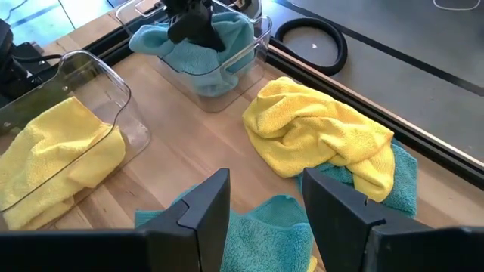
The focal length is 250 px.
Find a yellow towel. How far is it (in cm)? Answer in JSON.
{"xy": [308, 131], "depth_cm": 36.1}
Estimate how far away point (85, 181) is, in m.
0.355
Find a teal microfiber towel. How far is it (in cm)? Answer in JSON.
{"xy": [193, 60], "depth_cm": 38.2}
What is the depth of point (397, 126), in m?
0.384
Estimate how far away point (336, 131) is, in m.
0.341
